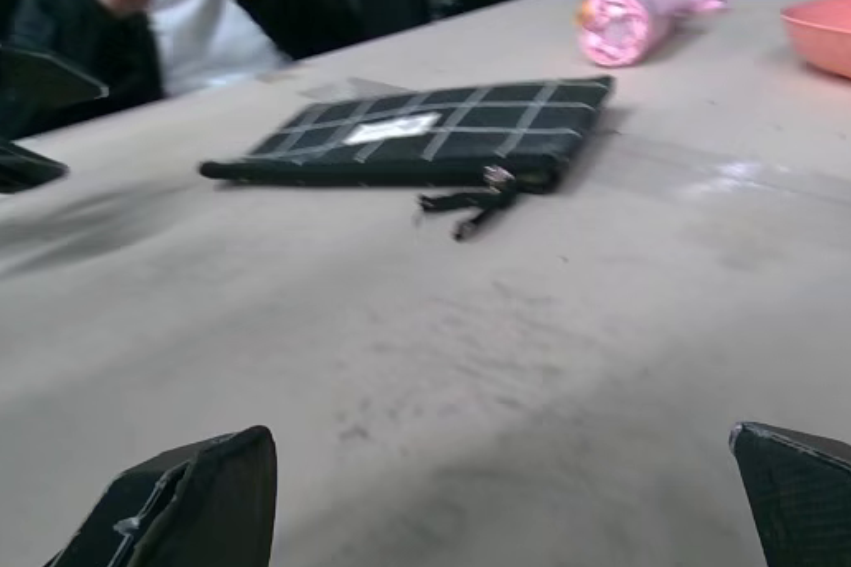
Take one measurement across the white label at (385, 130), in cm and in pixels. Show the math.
Physical span ≈ 5.4 cm
Edges: (346, 137), (435, 122)
Apparent span = √((435 − 346)² + (137 − 122)²) = 90 px
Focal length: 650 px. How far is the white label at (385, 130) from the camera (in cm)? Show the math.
Distance from the camera = focal length × physical span / apparent span = 650 × 5.4 / 90 = 39.0 cm
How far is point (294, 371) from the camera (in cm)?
21.8
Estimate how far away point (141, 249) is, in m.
0.331
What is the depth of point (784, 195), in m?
0.260
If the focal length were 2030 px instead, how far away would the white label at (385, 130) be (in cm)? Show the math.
Distance from the camera = focal length × physical span / apparent span = 2030 × 5.4 / 90 = 121.8 cm
